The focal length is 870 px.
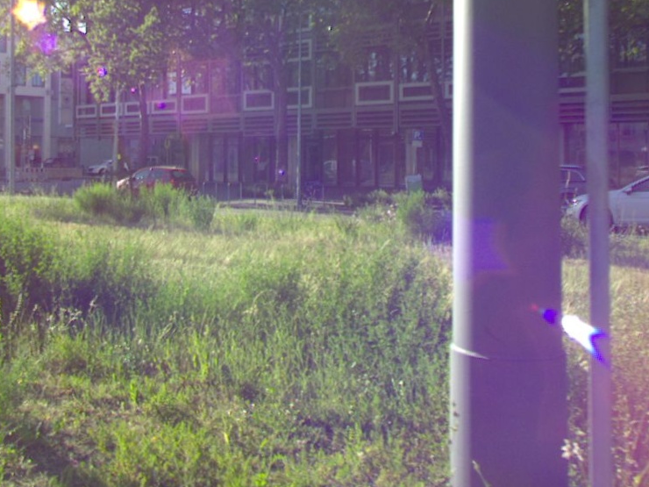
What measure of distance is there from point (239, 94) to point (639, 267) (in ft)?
136

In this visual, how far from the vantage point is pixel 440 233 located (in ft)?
44.3

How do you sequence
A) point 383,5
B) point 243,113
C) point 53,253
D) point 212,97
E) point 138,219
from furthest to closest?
point 212,97, point 243,113, point 383,5, point 138,219, point 53,253

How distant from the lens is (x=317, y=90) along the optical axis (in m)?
48.5

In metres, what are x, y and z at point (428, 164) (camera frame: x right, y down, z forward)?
(5.51, -4.20, 48.44)

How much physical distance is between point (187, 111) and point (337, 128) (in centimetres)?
1171

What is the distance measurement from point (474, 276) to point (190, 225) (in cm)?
832

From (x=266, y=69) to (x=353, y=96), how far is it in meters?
8.05

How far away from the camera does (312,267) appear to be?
32.9ft

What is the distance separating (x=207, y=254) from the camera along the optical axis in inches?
453

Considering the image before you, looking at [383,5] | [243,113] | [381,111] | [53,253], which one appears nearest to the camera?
[53,253]

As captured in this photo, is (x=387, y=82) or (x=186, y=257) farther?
(x=387, y=82)

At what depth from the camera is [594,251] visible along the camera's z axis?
12.2 meters

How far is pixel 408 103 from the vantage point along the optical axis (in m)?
42.7

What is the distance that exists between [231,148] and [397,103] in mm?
15131

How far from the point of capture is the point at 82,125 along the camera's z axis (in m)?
56.9

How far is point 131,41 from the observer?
64.7 feet

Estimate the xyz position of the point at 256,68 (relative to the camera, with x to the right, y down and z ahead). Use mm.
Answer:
(-3400, -8391, 42861)

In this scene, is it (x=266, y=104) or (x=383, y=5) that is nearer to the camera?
(x=383, y=5)

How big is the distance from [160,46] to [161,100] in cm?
3463

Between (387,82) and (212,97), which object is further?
(212,97)

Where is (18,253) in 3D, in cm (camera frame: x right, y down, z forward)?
(-252, 9, 703)

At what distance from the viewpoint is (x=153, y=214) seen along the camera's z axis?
56.1ft
